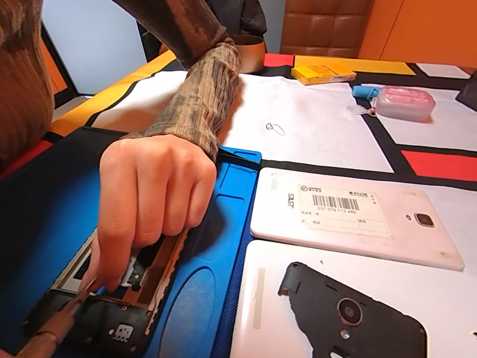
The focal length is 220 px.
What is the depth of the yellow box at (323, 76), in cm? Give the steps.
Edge pixels: (293, 77), (354, 72)
Physical size across the line of sight ≈ 11.2 cm
Size in pixels = sqrt((354 - 293)^2 + (77 - 72)^2) = 61 px
Depth = focal length * physical size / size in pixels = 220 * 11.2 / 61 = 40.4 cm
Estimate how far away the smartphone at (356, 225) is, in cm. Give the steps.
Edge pixels: (250, 224), (462, 257)
Physical size across the line of sight ≈ 17.2 cm
Size in pixels = sqrt((462 - 250)^2 + (257 - 224)^2) = 215 px
Depth = focal length * physical size / size in pixels = 220 * 17.2 / 215 = 17.6 cm
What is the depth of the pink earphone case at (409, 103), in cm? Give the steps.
Edge pixels: (376, 99), (434, 108)
Physical size across the line of sight ≈ 8.2 cm
Size in pixels = sqrt((434 - 376)^2 + (108 - 99)^2) = 59 px
Depth = focal length * physical size / size in pixels = 220 * 8.2 / 59 = 30.6 cm
